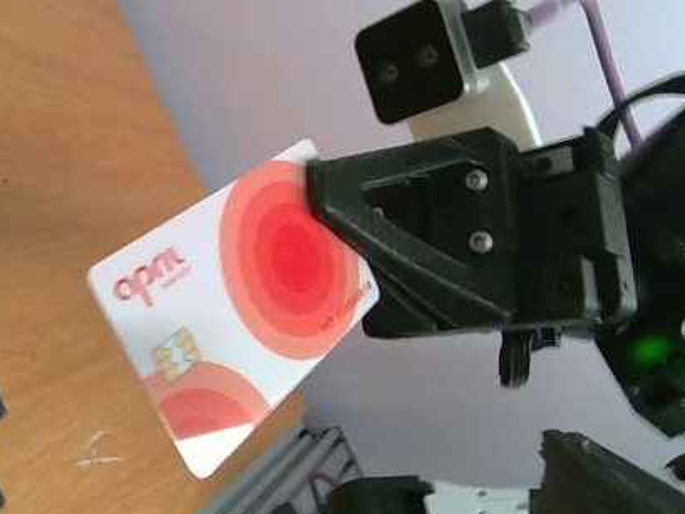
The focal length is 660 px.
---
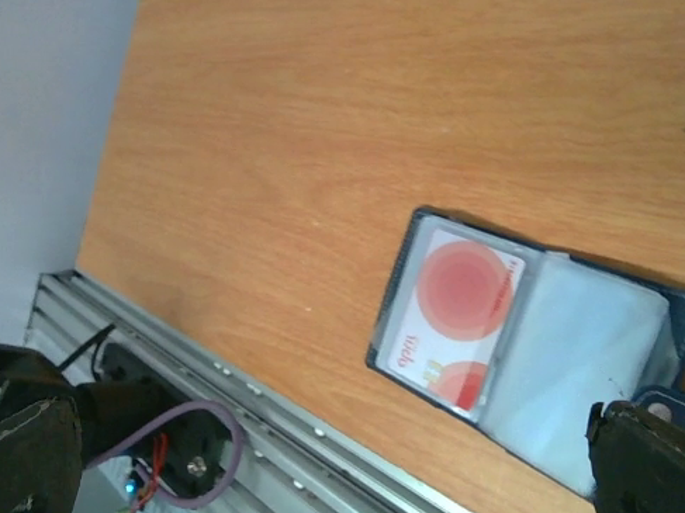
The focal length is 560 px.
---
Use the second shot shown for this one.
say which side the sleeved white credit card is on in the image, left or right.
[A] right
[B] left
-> [A] right
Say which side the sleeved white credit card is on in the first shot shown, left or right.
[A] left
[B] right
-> [A] left
